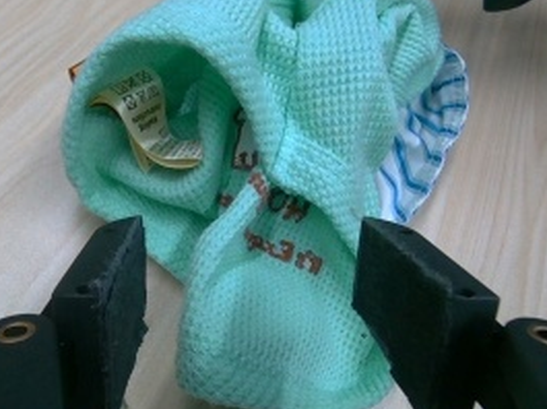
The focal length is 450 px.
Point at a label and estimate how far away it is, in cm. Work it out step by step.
Location: (131, 96)
Edges: (118, 81), (184, 169)
Span in pixels = √((184 - 118)² + (169 - 81)²) = 110 px
True span ≈ 3.4 cm
Distance = focal length × true span / span in pixels = 450 × 3.4 / 110 = 13.9 cm
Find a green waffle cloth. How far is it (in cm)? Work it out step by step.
Location: (281, 54)
Edges: (62, 152), (378, 201)
Span in pixels = √((378 - 62)² + (201 - 152)²) = 320 px
True span ≈ 10.6 cm
Distance = focal length × true span / span in pixels = 450 × 10.6 / 320 = 14.9 cm
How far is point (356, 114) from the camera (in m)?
0.135
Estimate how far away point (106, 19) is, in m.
0.215
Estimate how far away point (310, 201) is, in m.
0.135
